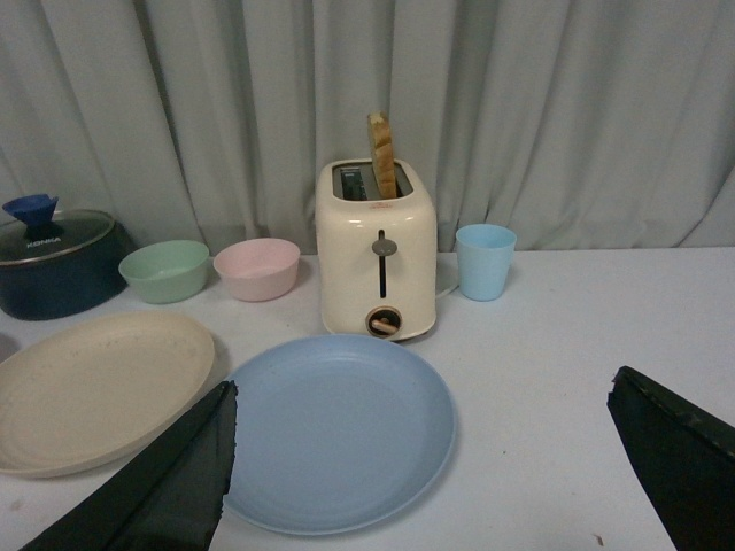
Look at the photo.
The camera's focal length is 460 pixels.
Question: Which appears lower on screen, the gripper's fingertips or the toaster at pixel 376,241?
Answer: the gripper's fingertips

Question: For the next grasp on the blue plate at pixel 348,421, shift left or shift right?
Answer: left

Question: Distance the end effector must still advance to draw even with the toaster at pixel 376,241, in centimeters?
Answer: roughly 33.7 centimeters

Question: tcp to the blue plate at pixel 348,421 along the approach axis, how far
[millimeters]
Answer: roughly 227 millimeters

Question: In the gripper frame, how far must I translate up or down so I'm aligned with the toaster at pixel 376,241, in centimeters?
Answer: 12.4 centimeters down

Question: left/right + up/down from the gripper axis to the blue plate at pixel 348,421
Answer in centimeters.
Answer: 2.7 centimeters to the left and 25.7 centimeters down

